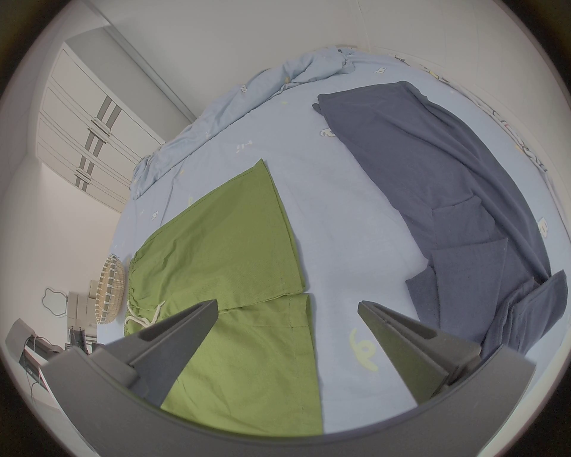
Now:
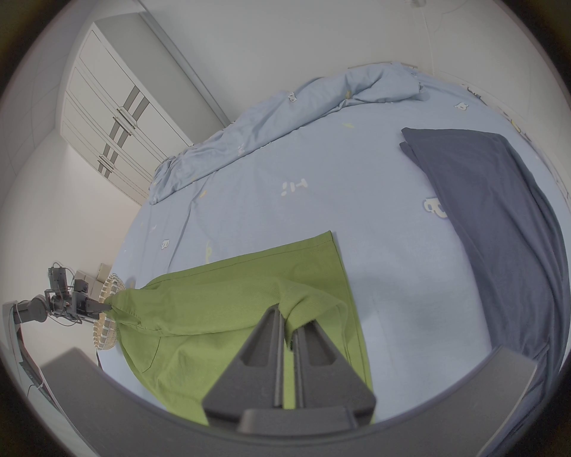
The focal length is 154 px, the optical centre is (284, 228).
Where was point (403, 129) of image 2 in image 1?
[318, 96]
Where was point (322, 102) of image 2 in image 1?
[266, 89]
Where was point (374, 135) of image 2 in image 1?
[299, 104]
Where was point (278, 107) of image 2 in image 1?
[233, 98]
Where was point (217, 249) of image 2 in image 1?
[195, 196]
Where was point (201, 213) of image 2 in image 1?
[182, 183]
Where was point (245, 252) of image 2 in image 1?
[214, 189]
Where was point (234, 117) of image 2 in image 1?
[200, 112]
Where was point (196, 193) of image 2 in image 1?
[176, 174]
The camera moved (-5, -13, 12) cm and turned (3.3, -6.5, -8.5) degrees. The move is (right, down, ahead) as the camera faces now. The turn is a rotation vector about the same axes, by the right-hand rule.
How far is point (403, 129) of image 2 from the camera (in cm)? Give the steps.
Match in image 1: (318, 96)
Lens distortion: too large to triangulate
Estimated depth ≈ 22.5 cm
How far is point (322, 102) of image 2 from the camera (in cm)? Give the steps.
Match in image 1: (266, 89)
Lens distortion: too large to triangulate
Estimated depth ≈ 37.5 cm
